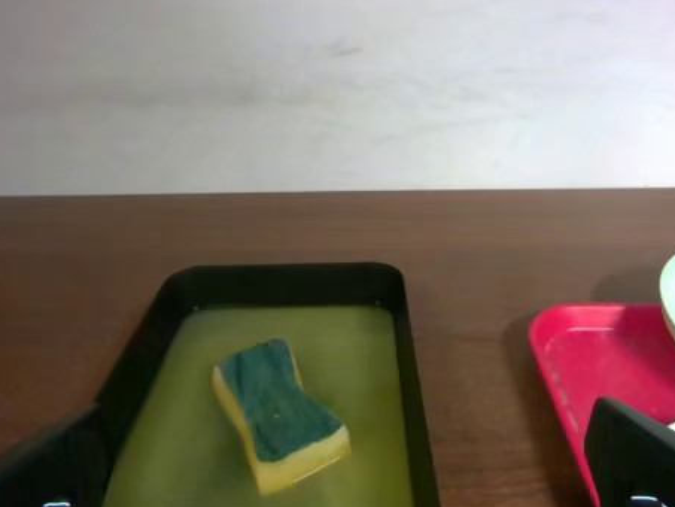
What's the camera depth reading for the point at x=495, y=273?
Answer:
44.2 cm
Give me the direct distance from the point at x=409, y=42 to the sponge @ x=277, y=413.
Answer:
42.7 cm
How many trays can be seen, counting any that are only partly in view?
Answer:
There are two trays.
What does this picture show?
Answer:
A two-tone sponge sits in a dark-rimmed tray of murky liquid on a brown wooden surface, with part of another tray to the right and dark gripper fingers at the lower edges.
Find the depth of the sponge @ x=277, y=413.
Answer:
27.7 cm
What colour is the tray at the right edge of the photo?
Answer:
It is bright pinkish red.
